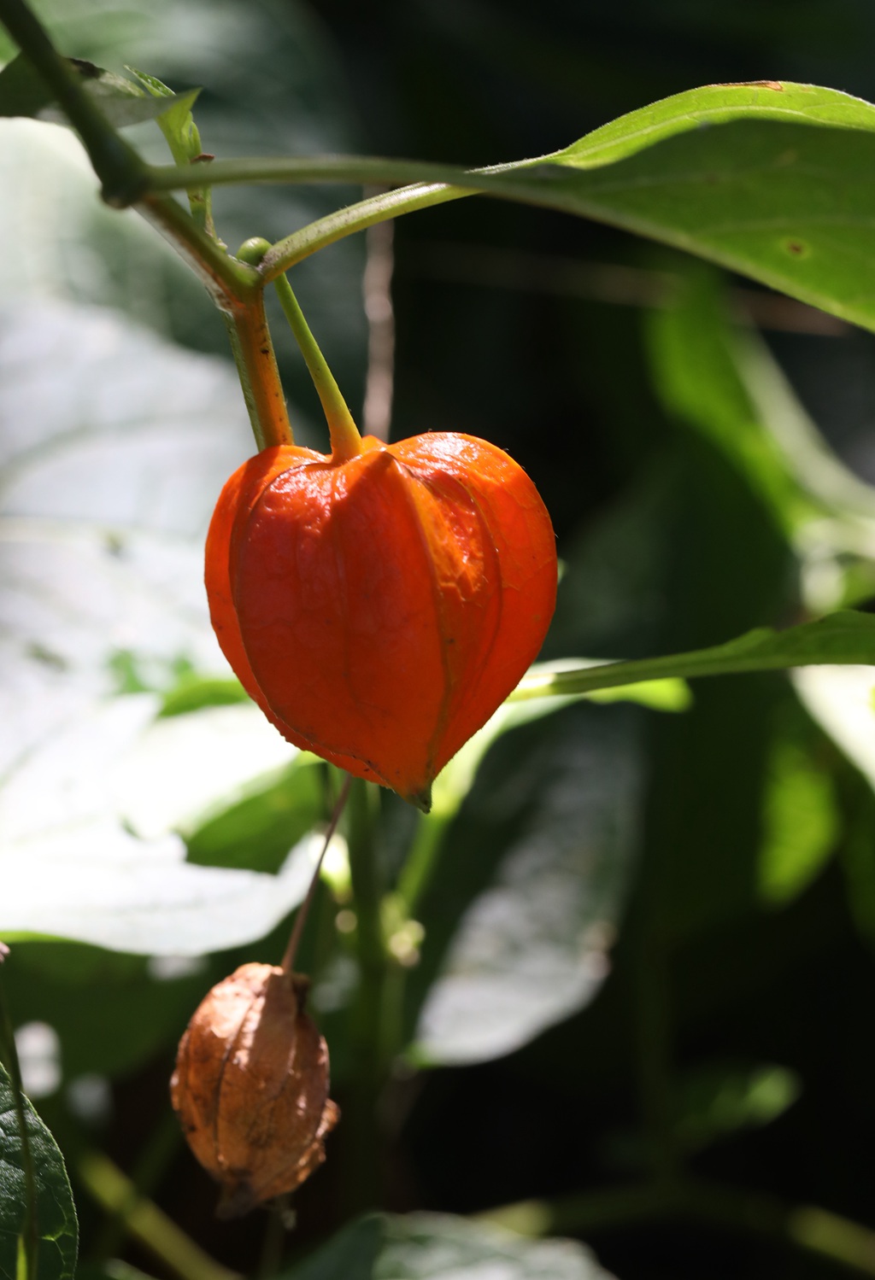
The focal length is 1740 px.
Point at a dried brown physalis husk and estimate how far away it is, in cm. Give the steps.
Pixel: (255, 1087)
Opposite edges: (253, 964), (255, 1202)
Apparent size = sqrt((255 - 253)^2 + (1202 - 964)^2) = 238 px
Actual size ≈ 3.3 cm
Depth = focal length * actual size / apparent size = 1740 * 3.3 / 238 = 24.1 cm
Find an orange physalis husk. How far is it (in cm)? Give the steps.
Pixel: (382, 597)
Opposite edges: (261, 707), (520, 469)
Apparent size = sqrt((520 - 261)^2 + (707 - 469)^2) = 352 px
Actual size ≈ 4.3 cm
Depth = focal length * actual size / apparent size = 1740 * 4.3 / 352 = 21.3 cm
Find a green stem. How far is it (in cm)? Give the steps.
Pixel: (367, 997)
Opposite edges: (359, 779), (363, 1208)
Apparent size = sqrt((363 - 359)^2 + (1208 - 779)^2) = 429 px
Actual size ≈ 7.8 cm
Depth = focal length * actual size / apparent size = 1740 * 7.8 / 429 = 31.6 cm
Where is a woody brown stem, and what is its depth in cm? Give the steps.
Pixel: (315, 879)
Opposite edges: (284, 970), (349, 776)
Apparent size = sqrt((349 - 284)^2 + (970 - 776)^2) = 205 px
Actual size ≈ 2.9 cm
Depth = focal length * actual size / apparent size = 1740 * 2.9 / 205 = 24.6 cm
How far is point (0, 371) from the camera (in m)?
0.388
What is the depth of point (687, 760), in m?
0.453
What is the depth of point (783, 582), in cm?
45.3
